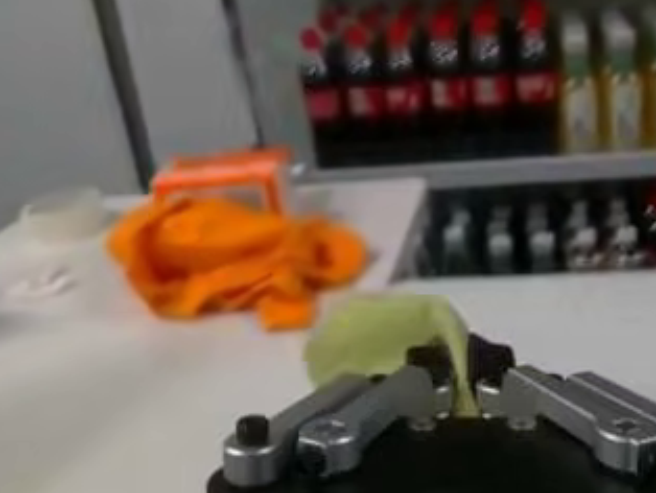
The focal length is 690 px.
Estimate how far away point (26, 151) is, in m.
1.924
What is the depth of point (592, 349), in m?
0.533
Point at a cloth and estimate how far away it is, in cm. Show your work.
Location: (209, 253)
Opposite edges: (109, 249), (358, 275)
Apparent span = sqrt((358 - 109)**2 + (275 - 249)**2) = 250 px
True span ~ 24.8 cm
Depth = focal length * true span / apparent span = 690 * 24.8 / 250 = 68.4 cm
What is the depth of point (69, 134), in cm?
188.5
